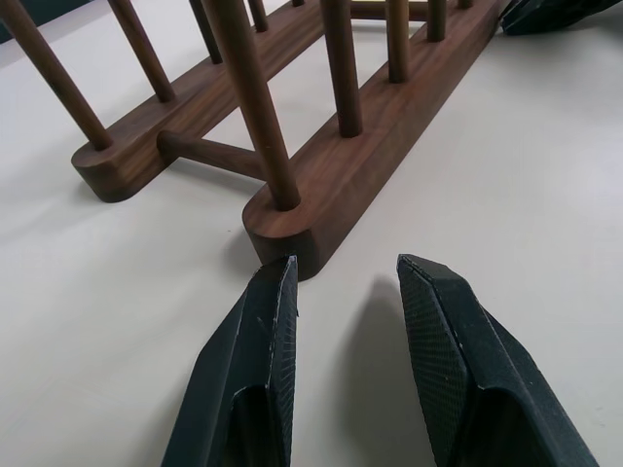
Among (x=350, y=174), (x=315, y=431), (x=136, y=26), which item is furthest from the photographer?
(x=136, y=26)

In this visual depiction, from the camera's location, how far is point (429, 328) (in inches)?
2.89

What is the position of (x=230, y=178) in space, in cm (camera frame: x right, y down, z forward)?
(-3.6, -2.5, 17.0)

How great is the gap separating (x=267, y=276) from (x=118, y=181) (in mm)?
119

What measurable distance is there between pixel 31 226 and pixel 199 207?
7.9cm

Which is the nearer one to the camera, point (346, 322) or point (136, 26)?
point (346, 322)

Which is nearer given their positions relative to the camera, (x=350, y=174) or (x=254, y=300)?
(x=254, y=300)

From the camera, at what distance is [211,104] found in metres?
0.20

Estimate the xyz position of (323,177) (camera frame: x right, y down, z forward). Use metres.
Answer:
(0.004, -0.017, 0.118)

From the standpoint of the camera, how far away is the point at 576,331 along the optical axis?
0.313 feet

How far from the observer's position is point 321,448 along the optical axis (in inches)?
3.37

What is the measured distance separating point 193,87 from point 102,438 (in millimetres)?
170

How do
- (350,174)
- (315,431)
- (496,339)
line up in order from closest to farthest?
(496,339) < (315,431) < (350,174)

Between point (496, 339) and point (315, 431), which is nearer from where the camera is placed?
point (496, 339)

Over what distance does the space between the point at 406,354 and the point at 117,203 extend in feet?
0.47

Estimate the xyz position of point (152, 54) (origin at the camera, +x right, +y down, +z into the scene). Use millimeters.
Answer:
(-74, -84, 178)

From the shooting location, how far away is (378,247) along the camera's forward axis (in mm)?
127

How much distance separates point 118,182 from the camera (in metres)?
0.17

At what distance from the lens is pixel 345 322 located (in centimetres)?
10.9

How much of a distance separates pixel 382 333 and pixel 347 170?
0.05 metres

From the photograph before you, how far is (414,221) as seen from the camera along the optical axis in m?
0.13

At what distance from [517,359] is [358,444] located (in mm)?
42

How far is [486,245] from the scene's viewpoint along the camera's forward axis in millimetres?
117
